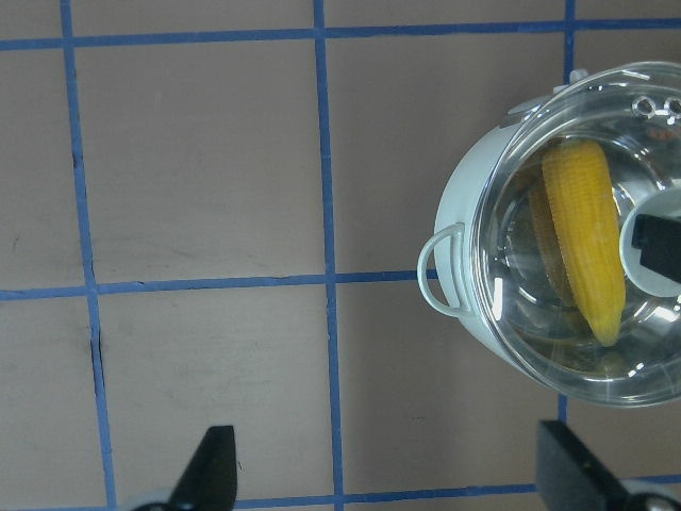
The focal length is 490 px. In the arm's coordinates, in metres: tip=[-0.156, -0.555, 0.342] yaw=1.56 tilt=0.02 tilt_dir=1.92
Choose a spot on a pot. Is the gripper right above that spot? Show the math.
Pot: pixel (442, 272)
Where the gripper would land: (350, 280)
Offset right in the image ≈ 0.079 m
Offset up in the image ≈ 0.016 m
Image right, in the arm's axes = (cos(yaw), sin(yaw)) = (cos(1.56), sin(1.56)) = (0.011, 1.000)
Image up, in the arm's axes = (-sin(yaw), cos(yaw)) = (-1.000, 0.011)
Move = offset right × image right + offset up × image up = 0.079 × (0.011, 1.000) + 0.016 × (-1.000, 0.011) = (-0.015, 0.079) m
Goal = tip + move = (-0.156, -0.555) + (-0.015, 0.079) = (-0.171, -0.476) m
Distance to move = √((-0.015)² + 0.079²) = 0.080 m
Lined up (within 0.02 m)? 0.080 ≥ 0.02, so no
